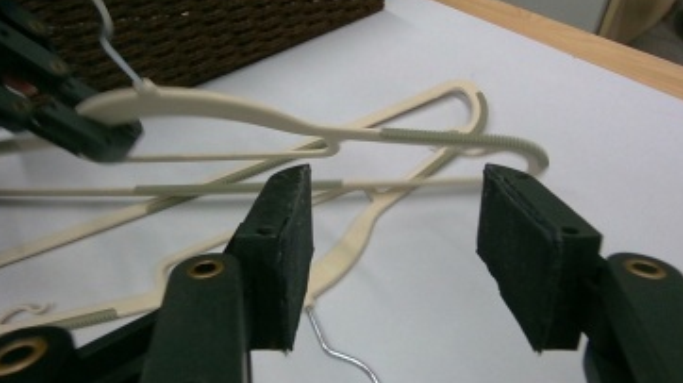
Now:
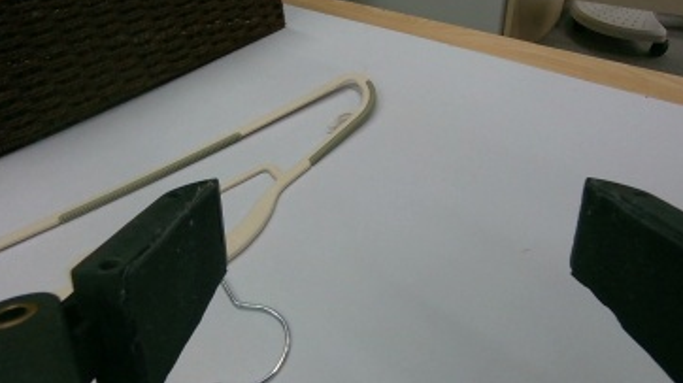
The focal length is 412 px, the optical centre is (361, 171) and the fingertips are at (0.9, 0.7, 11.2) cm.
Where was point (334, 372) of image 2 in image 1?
out of view
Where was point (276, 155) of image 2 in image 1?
[373, 170]
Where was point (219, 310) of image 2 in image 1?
[307, 352]
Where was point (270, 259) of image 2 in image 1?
[364, 300]
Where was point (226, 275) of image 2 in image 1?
[315, 310]
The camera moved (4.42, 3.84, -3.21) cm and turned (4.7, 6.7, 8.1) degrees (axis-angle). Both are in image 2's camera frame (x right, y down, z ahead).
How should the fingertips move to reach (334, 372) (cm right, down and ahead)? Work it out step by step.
Same point in image 1: out of view, so can't triangulate
Depth: about 20.4 cm
Right of the camera: about -1.3 cm
Down from the camera: about 10.1 cm
Offset = (right, down, depth) - fingertips = (-1.3, 10.1, 20.4) - (0.9, 0.7, 11.2) = (-2.2, 9.4, 9.2) cm
Would closing now pinch that exact spot? no
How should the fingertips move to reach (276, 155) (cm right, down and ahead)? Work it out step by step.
Same point in image 1: (373, 170)
Lens distortion: small
Without the rotation = (373, 170) rotated by (-4.7, -6.7, -8.1) degrees = (327, 206)
Shift in x = 327 - 276 = 51 px
Pixels from centre = 327 - 361 = -34 px
Depth = (focal length * move right - pixels from centre * move ahead) / shift = (412 * 4.42 - (-34) * (-3.21)) / 51 = (1821.04 - 109.14) / 51 = 1711.9 / 51 = 33.6 cm
Right of the camera = (x - centre x) * depth / focal length = (276 - 361) * 33.6 / 412 = -6.9 cm
Down from the camera = (y - centre y) * depth / focal length = (155 - 171) * 33.6 / 412 = -1.3 cm
Offset = (right, down, depth) - fingertips = (-6.9, -1.3, 33.6) - (0.9, 0.7, 11.2) = (-7.8, -2.0, 22.4) cm
Would closing now pinch that exact spot? no
